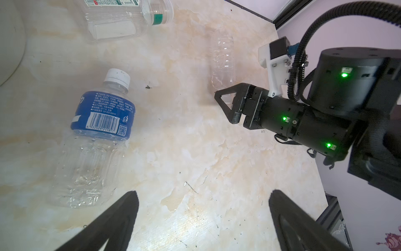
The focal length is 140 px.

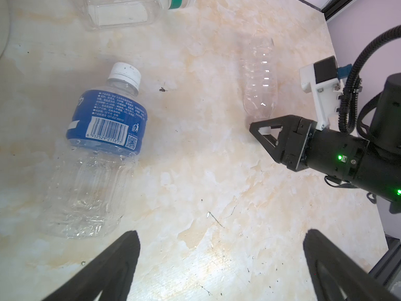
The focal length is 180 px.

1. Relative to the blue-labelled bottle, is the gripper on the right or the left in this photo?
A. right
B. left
A. right
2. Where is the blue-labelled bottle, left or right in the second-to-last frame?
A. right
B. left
B. left
